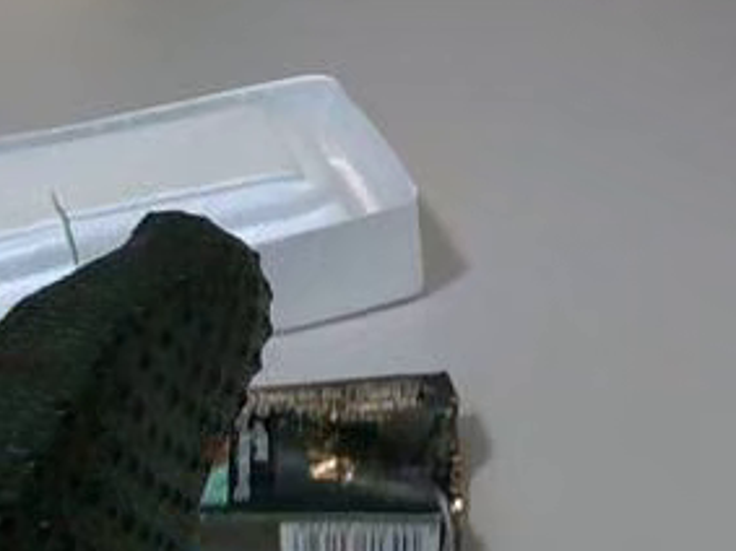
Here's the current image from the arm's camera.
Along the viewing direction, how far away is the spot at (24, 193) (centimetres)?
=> 32.0 centimetres
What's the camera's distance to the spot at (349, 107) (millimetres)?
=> 340 millimetres
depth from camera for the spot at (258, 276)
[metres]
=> 0.106 metres
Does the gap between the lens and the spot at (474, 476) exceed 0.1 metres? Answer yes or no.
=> yes
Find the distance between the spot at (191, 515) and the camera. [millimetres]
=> 90 millimetres
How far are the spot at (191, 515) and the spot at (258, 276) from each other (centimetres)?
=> 2.5 centimetres
